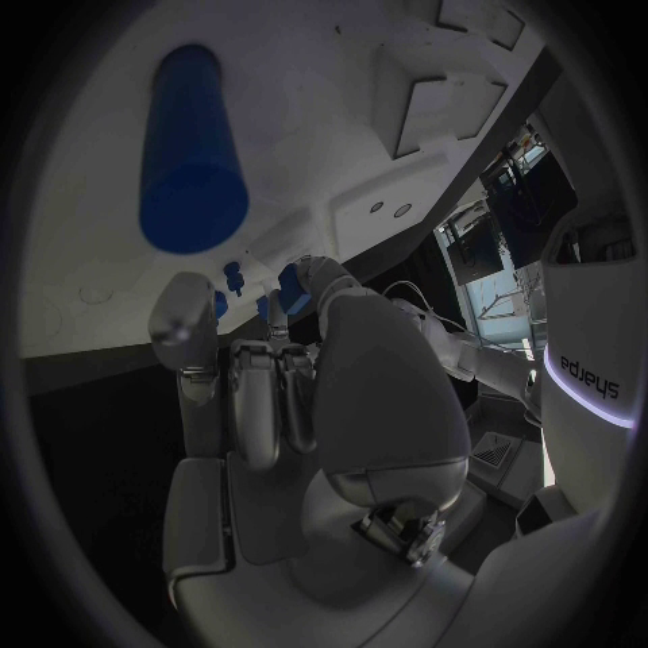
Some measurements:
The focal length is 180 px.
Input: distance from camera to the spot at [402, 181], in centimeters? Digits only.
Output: 11.9
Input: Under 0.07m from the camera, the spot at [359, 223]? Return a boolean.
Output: false
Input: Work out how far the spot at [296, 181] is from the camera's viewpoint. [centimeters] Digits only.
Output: 9.2
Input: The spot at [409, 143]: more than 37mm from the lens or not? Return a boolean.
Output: true
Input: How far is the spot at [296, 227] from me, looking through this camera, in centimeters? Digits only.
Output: 12.1
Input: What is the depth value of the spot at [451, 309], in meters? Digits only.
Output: 1.053
